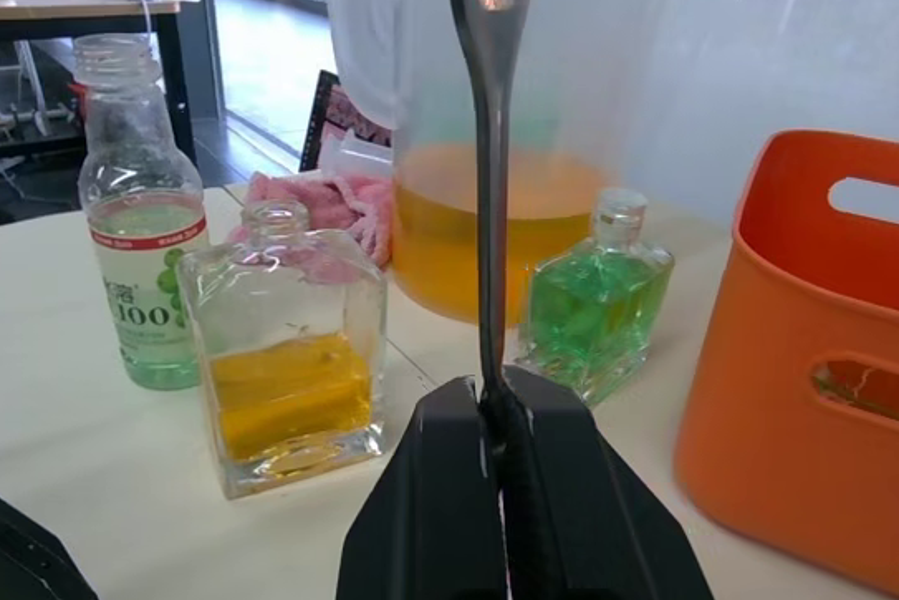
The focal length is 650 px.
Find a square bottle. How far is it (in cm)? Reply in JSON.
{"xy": [287, 360], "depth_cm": 31.8}
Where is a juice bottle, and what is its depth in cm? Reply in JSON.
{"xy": [138, 285], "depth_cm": 37.0}
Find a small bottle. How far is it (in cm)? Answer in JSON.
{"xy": [598, 302], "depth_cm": 38.5}
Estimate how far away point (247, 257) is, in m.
0.304
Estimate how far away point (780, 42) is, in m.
0.699
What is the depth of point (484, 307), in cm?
9.7
